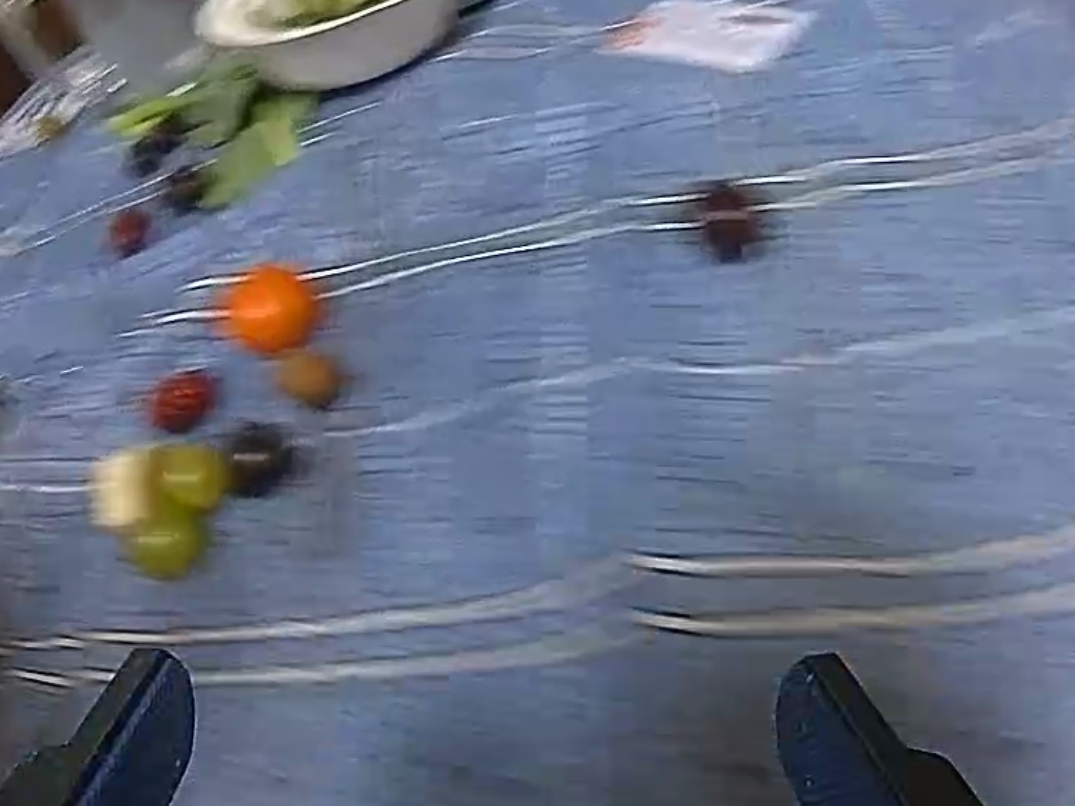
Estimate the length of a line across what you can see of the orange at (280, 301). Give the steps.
True span ≈ 3.3 cm
Edge pixels: (239, 343), (303, 279)
Span in pixels = sqrt((303 - 239)^2 + (343 - 279)^2) = 91 px
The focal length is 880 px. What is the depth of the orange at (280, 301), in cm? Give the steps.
Distance from the camera = focal length * true span / span in pixels = 880 * 3.3 / 91 = 31.9 cm
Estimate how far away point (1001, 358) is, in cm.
21.4
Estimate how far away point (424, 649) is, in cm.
22.9
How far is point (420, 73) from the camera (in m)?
0.433
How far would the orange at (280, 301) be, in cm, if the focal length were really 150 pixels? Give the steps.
Distance from the camera = focal length * true span / span in pixels = 150 * 3.3 / 91 = 5.4 cm
